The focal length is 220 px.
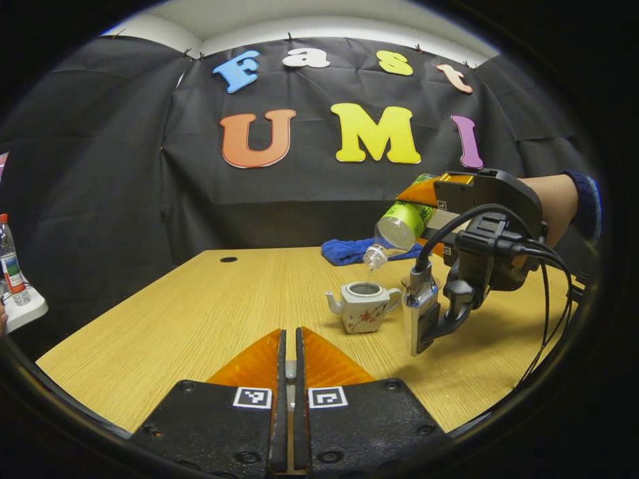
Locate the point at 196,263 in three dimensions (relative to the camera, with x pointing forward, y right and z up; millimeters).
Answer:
(512, -342, -76)

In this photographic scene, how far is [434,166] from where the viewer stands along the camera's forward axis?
2.221 ft

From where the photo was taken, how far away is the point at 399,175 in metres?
0.68

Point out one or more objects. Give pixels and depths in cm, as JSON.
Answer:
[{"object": "open teapot", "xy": [364, 306], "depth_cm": 22.0}, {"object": "bench", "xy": [210, 313], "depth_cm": 26.3}]

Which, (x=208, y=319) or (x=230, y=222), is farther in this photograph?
(x=230, y=222)

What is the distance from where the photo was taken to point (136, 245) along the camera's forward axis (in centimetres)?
49.2

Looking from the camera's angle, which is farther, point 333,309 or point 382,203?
point 382,203

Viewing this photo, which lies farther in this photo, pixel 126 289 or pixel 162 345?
pixel 126 289

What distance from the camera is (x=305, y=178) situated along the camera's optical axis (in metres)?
0.67

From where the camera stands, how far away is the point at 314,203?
67.6 centimetres

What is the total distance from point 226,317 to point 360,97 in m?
0.90

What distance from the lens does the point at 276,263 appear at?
529 mm

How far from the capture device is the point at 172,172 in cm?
61.2

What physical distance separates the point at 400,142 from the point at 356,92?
0.957ft

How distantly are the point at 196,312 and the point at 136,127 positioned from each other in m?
0.76

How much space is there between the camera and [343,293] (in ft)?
0.77

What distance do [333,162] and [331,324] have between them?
59.1cm

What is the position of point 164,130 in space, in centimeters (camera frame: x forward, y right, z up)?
(56.2, -59.6, 51.3)
